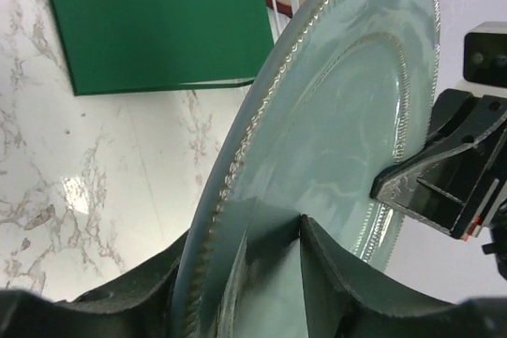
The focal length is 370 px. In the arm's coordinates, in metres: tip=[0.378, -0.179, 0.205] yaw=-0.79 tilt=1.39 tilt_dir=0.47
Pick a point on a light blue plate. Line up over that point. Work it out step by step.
Light blue plate: at (335, 110)
Going straight down, the gripper lands at: (11, 256)
Offset right in the image ≈ -0.002 m
Offset up in the image ≈ 0.040 m
Image right, in the arm's axes = (cos(yaw), sin(yaw)) = (cos(-0.79), sin(-0.79)) = (0.704, -0.710)
Image up, in the arm's axes = (-sin(yaw), cos(yaw)) = (0.710, 0.704)
Move = offset right × image right + offset up × image up = -0.002 × (0.704, -0.710) + 0.040 × (0.710, 0.704) = (0.027, 0.030) m
Goal = tip + move = (0.378, -0.179) + (0.027, 0.030) = (0.405, -0.149) m
Length of the move = √(0.027² + 0.030²) = 0.040 m
Lined up to begin with (within 0.02 m)? 0.040 ≥ 0.02, so no
